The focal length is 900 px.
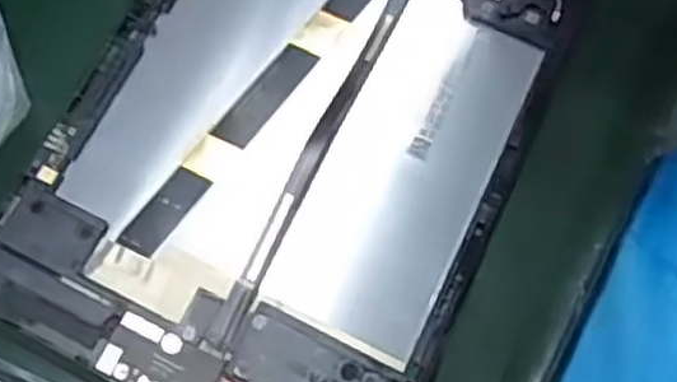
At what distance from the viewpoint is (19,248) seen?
11.74 inches

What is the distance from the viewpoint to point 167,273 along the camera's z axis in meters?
0.299

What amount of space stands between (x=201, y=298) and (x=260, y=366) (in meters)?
0.029

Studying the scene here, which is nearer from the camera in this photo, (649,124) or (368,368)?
(368,368)

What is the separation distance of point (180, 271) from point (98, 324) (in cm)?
3.1

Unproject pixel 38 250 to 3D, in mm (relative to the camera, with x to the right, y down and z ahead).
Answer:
(-102, 20, 298)

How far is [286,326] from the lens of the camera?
11.67 inches

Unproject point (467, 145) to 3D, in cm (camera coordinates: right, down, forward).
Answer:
(4.5, -1.6, 32.4)

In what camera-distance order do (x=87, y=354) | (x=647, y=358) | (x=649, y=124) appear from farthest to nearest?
(x=647, y=358), (x=649, y=124), (x=87, y=354)

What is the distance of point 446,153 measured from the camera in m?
0.322

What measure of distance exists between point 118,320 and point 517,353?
14.3 centimetres

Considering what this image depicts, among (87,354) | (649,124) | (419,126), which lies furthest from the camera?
(649,124)

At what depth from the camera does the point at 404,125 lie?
0.325 m

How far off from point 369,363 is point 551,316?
8.4 cm

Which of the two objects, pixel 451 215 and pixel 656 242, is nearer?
pixel 451 215

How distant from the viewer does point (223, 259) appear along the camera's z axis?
301mm

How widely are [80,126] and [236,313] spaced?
8.8cm

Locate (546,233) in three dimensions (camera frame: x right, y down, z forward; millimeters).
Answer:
(79, 16, 355)

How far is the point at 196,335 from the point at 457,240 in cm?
9.3

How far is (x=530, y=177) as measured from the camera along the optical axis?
1.174 feet

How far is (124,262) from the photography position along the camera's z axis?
30.0cm

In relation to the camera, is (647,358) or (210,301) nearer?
(210,301)

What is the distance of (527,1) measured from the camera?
13.43 inches
